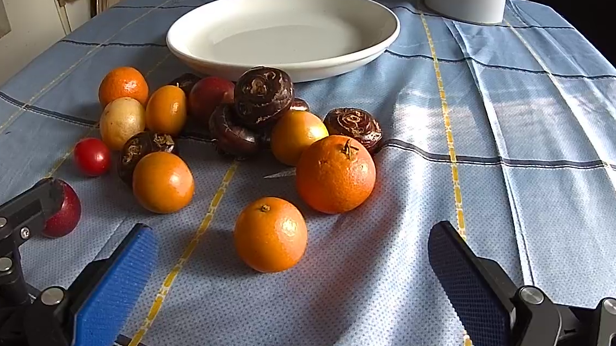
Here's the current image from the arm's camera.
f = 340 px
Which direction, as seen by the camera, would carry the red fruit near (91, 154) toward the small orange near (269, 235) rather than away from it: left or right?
Right.

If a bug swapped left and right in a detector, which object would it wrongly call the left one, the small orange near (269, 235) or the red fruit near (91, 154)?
The small orange.

